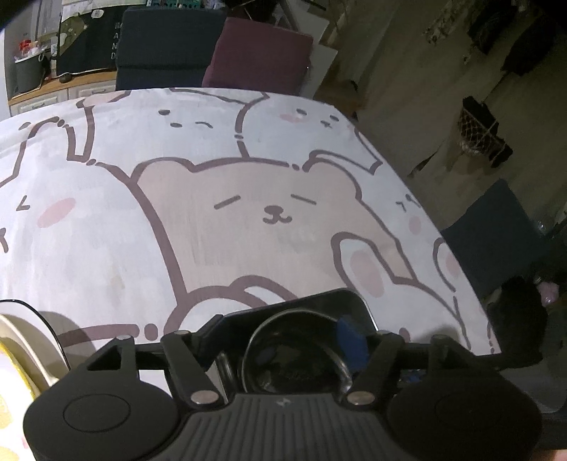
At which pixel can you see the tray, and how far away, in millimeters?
[340,301], 209 millimeters

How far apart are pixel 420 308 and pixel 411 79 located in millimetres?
2751

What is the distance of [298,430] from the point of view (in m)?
0.049

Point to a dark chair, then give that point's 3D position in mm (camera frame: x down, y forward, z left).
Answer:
[496, 237], at (-94, 879, -939)

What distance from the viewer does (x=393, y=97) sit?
2.255 metres

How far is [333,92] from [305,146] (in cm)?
254.6

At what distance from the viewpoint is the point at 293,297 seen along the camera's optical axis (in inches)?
10.24

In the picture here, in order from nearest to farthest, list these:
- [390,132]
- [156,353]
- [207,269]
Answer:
1. [156,353]
2. [207,269]
3. [390,132]

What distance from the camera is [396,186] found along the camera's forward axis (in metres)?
0.466

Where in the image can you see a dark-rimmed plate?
[41,341]

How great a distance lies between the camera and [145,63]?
0.714m

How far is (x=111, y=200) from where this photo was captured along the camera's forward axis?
23.9cm

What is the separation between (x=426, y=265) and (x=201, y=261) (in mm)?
330

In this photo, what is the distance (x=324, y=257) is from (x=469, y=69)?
255.0 centimetres

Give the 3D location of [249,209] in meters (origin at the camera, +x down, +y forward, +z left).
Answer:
(-0.058, 0.301, 0.038)

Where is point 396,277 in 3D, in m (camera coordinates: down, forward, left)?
(0.025, 0.332, -0.153)

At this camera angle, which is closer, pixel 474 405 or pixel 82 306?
pixel 474 405

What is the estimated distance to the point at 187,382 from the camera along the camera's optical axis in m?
0.066

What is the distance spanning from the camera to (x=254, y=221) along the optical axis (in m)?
0.295
